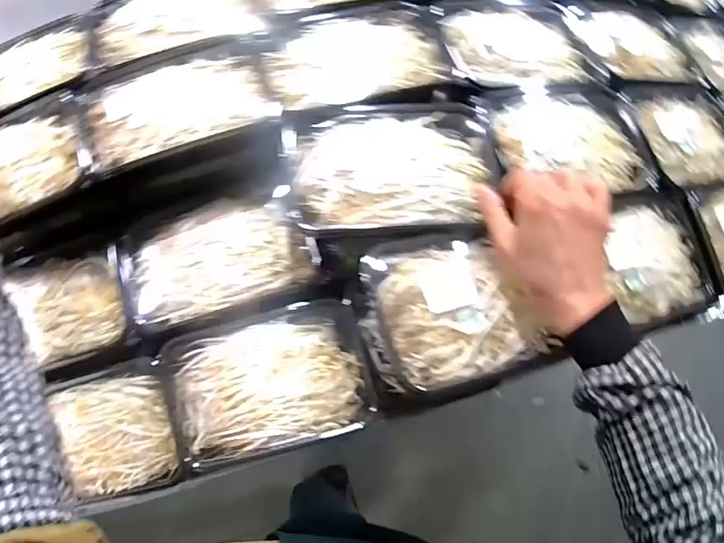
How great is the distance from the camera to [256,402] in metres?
0.418

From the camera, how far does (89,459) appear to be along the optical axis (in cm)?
38.9

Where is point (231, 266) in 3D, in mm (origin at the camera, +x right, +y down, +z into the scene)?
(-118, -6, 452)

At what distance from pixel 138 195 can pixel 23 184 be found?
0.119 metres

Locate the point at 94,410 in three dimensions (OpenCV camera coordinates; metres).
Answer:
(-0.241, 0.122, 0.402)

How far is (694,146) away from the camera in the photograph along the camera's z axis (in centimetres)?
47.6

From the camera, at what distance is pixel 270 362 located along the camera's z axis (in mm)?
429

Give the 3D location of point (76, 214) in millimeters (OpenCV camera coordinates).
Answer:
(-292, -70, 468)

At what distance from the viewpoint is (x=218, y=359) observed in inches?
16.96

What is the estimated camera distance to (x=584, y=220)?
0.357m

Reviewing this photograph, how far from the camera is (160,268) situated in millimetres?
444

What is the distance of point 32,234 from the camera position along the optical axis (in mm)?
449

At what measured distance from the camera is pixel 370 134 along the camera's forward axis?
17.33 inches
